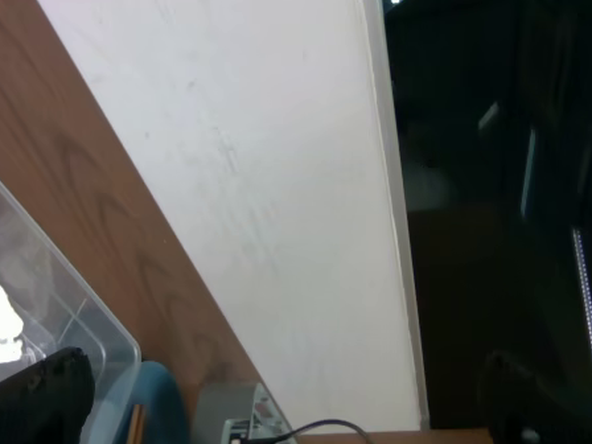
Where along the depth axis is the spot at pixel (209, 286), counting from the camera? Its depth is about 818 millimetres.
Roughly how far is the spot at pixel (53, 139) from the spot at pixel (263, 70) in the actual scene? approx 263 millimetres
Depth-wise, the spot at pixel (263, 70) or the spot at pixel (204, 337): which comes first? Should be the spot at pixel (263, 70).
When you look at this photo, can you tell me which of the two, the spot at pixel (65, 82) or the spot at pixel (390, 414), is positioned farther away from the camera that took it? Probably the spot at pixel (390, 414).
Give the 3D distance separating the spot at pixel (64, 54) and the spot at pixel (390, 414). Somewhere around 1093 millimetres.
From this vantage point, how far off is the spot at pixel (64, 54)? 523 millimetres.
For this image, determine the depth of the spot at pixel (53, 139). Close to 484 millimetres.
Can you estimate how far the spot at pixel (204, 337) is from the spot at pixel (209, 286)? About 97 millimetres, straight-line.
